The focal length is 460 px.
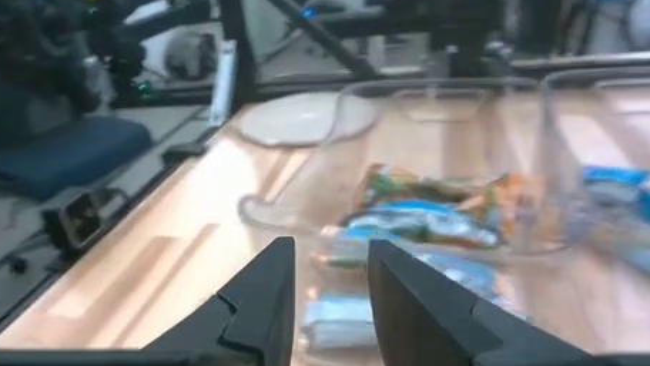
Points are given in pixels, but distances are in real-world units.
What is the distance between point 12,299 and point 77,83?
47.0 centimetres

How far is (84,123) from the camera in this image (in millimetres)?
1830

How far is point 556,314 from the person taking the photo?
12.01 inches

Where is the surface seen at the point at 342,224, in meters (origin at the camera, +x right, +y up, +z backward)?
(0.014, -0.033, -0.376)

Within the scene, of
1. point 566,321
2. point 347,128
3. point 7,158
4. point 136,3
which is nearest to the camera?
point 566,321

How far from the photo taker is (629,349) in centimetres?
27.7

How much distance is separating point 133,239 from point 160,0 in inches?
25.23

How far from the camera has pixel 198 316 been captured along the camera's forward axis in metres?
0.066

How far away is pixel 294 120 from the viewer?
2.171 ft

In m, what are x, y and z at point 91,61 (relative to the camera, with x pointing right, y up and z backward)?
(-0.395, 0.205, -0.748)

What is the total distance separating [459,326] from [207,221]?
40.5 centimetres

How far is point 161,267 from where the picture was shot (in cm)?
38.7

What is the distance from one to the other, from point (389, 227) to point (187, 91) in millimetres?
602

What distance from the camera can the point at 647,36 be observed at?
3.244 metres

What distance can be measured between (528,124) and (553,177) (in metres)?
0.137

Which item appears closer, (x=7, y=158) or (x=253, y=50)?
(x=253, y=50)

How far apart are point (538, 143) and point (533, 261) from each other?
0.720 ft

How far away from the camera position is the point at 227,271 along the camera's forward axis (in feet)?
1.230

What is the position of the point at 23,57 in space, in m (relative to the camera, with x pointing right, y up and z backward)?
(-0.456, 0.190, -0.657)

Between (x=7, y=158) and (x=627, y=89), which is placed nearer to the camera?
(x=627, y=89)

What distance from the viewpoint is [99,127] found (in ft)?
5.808

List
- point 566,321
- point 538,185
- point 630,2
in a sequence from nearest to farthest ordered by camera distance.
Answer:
point 566,321
point 538,185
point 630,2
